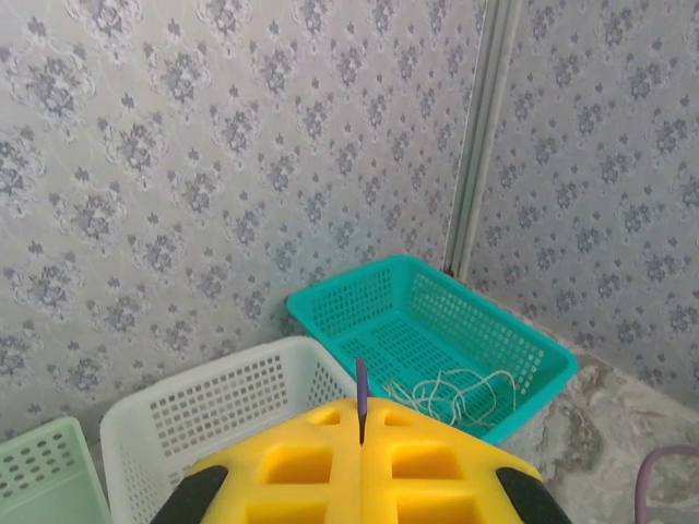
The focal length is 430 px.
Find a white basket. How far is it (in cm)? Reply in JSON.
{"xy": [202, 409], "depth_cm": 52.6}
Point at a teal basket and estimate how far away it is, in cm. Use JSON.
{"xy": [394, 311], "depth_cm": 79.1}
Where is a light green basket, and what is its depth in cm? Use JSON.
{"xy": [49, 483], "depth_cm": 48.4}
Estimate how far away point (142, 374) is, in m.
0.57
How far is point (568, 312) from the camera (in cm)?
81.2
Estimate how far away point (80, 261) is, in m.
0.46
